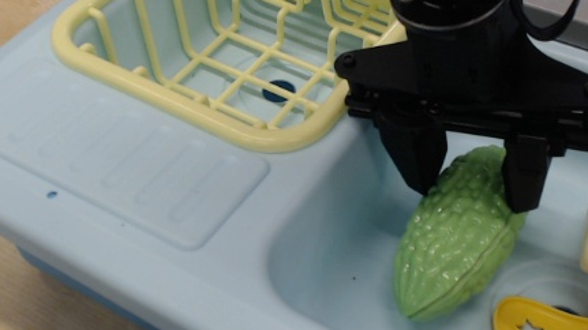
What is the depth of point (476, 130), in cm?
31.9
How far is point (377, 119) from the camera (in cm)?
32.3
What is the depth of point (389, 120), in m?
0.321
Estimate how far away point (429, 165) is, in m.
0.349
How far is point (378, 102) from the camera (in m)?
0.332
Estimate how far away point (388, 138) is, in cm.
32.8
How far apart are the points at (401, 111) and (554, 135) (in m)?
0.059
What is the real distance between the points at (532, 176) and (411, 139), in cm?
4.8
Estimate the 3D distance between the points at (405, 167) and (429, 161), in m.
0.013
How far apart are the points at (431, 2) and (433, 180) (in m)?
0.110
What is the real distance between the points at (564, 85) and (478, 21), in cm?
5.0
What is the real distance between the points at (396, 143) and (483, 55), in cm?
6.6
